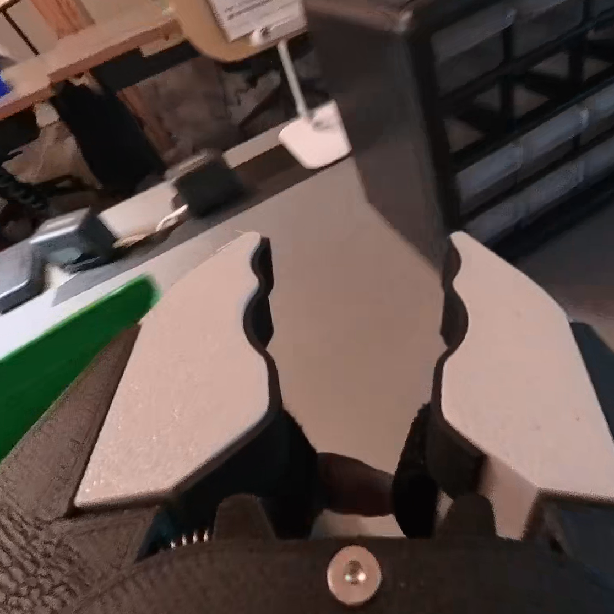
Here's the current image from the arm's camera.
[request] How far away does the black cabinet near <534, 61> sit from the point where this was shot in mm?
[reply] 248 mm
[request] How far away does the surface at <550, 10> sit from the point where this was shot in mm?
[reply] 236 mm
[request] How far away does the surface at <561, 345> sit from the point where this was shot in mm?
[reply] 81 mm
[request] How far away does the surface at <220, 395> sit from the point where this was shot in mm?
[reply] 80 mm
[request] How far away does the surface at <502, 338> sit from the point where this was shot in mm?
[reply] 84 mm
